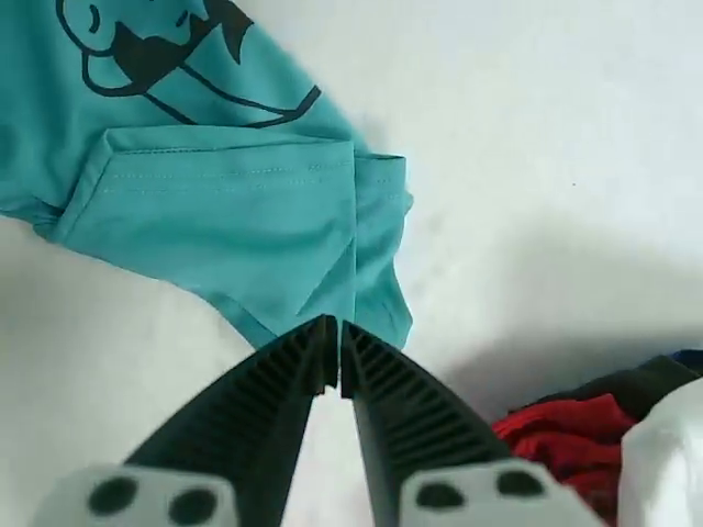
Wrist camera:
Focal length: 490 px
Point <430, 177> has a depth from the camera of 24.8 cm.
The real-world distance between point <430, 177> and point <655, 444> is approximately 14.7 cm.
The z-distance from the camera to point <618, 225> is 26.5 cm.
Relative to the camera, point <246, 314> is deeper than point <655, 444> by 6.2 cm.
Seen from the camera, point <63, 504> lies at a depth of 6.9 cm.
